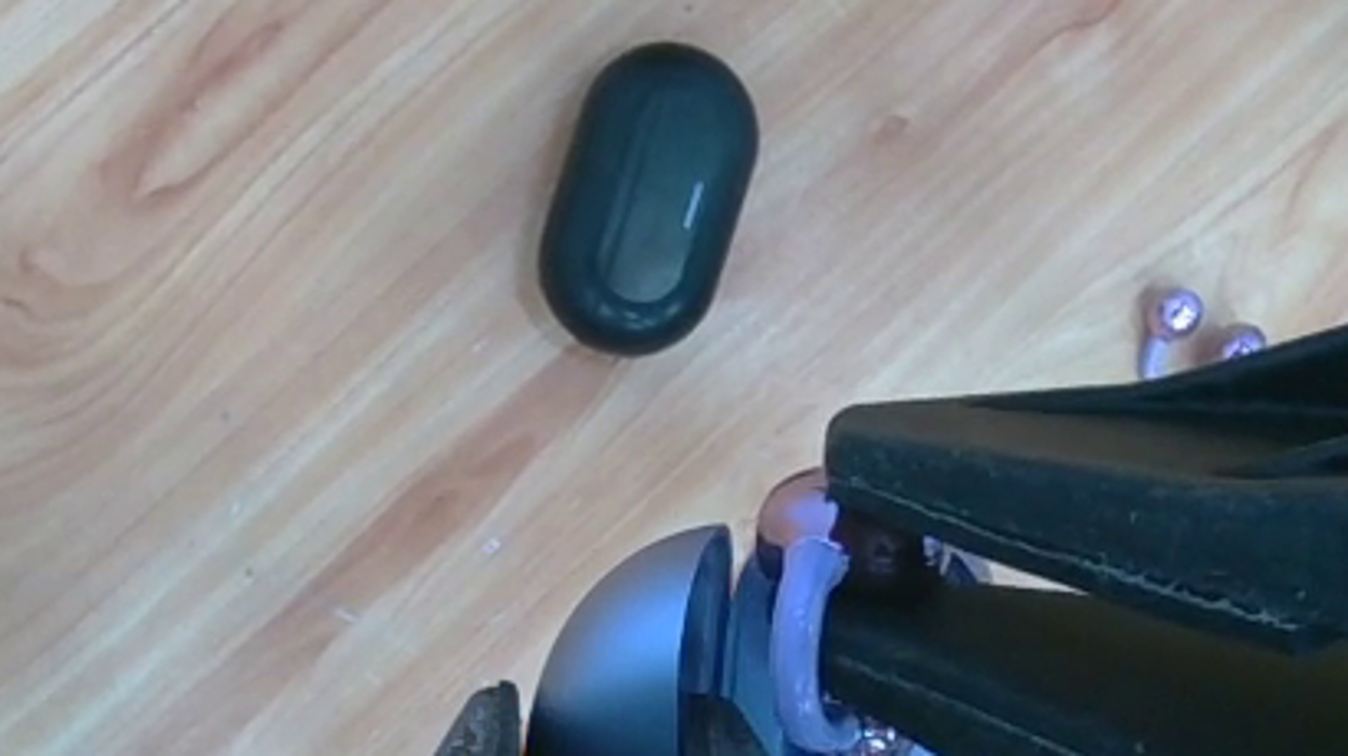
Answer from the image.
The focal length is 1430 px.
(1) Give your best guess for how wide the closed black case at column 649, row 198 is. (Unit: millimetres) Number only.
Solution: 39
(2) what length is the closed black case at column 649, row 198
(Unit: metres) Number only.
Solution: 0.066
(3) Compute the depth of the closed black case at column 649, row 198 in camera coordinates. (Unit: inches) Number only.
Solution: 11.7
